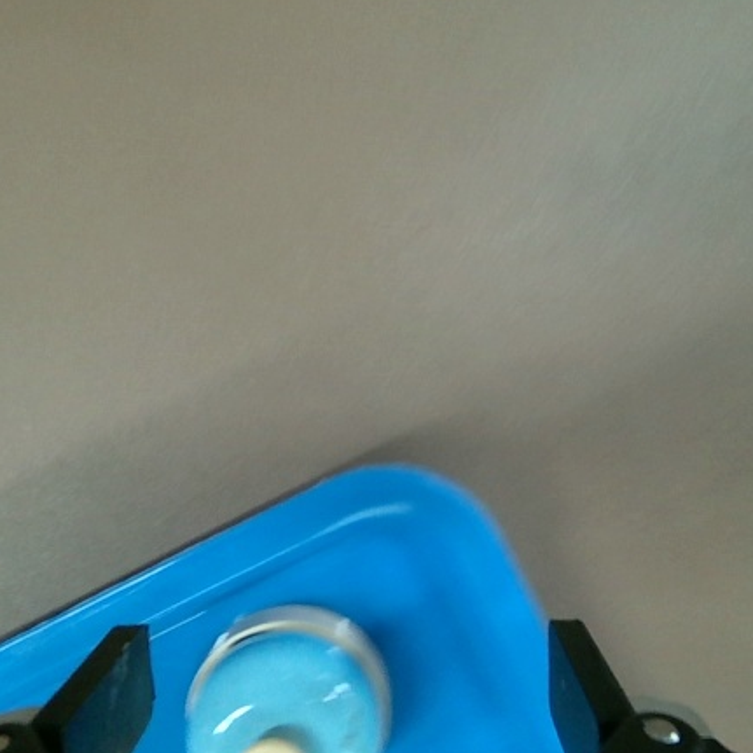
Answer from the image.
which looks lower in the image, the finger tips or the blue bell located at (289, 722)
The blue bell located at (289, 722)
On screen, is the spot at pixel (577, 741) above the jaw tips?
No
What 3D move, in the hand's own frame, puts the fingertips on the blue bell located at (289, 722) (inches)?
Left: 0.7 inches, down: 1.6 inches, forward: 1.0 inches
